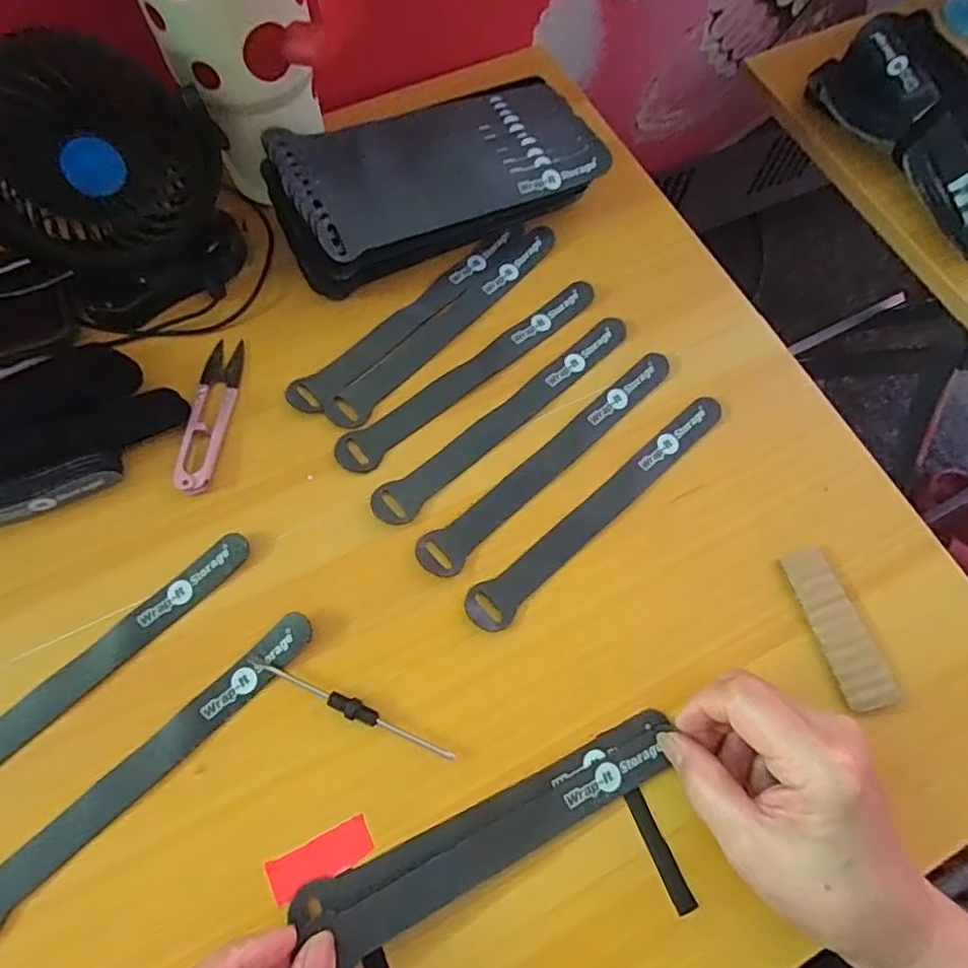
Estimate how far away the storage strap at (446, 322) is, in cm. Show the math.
Endpoints: (332, 423), (552, 232)
True size ≈ 18.9 cm
Size in pixels = √((552 − 332)² + (423 − 232)²) = 291 px
Focal length ≈ 590 px
Distance from the camera = focal length × true size ÷ size in pixels = 590 × 18.9 ÷ 291 = 38.3 cm
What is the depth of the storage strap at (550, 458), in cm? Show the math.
Endpoints: (425, 569), (656, 354)
True size ≈ 18.7 cm
Size in pixels = √((656 − 425)² + (569 − 354)²) = 316 px
Distance from the camera = focal length × true size ÷ size in pixels = 590 × 18.7 ÷ 316 = 34.9 cm
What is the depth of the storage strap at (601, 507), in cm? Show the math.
Endpoints: (473, 625), (710, 397)
True size ≈ 19.0 cm
Size in pixels = √((710 − 473)² + (625 − 397)²) = 329 px
Distance from the camera = focal length × true size ÷ size in pixels = 590 × 19.0 ÷ 329 = 34.1 cm
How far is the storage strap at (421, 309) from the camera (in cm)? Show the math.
Endpoints: (293, 407), (525, 233)
True size ≈ 18.7 cm
Size in pixels = √((525 − 293)² + (407 − 233)²) = 290 px
Distance from the camera = focal length × true size ÷ size in pixels = 590 × 18.7 ÷ 290 = 38.0 cm
